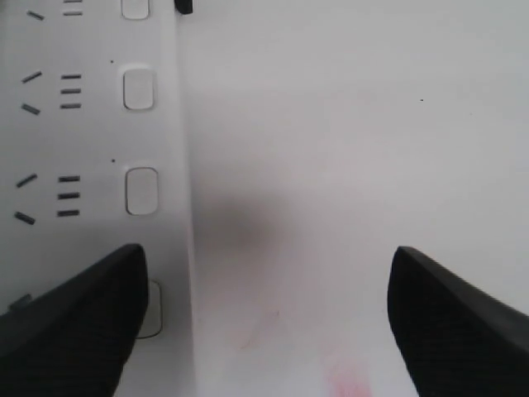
Question: Do we move right or left to line up with the strip at (31, 177)?
Answer: Left.

Question: Homework: in the wrist camera image, how far above or below the gripper axis is the strip at (31, 177)?
Answer: Up 23 millimeters.

Question: Forward distance along the gripper's axis, fingertips to the strip at (31, 177)?
Answer: 39 millimeters.

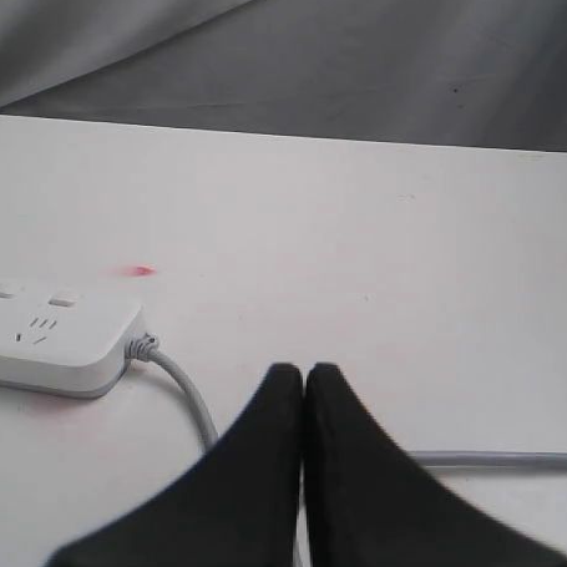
Question: Do we move right or left to line up with the power strip?
Answer: Left.

Question: Forward distance along the gripper's axis, fingertips to the power strip?
Answer: 217 millimeters.

